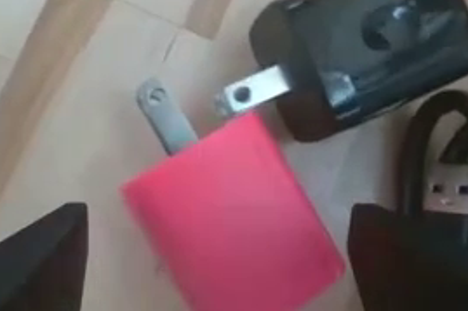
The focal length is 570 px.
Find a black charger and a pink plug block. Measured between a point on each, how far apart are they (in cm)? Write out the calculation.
Black charger: pixel (367, 39), depth ≈ 11.7 cm
Pink plug block: pixel (225, 212), depth ≈ 11.3 cm
Offset across the image ≈ 4.7 cm
Depth offset = 11.7 - 11.3 = 0.4 cm
Straight-line distance = √(offset across the image² + depth offset²) = √(4.7² + 0.4²) = 4.7 cm
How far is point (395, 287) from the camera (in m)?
0.089
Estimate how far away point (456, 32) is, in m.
0.119
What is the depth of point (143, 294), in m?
0.140
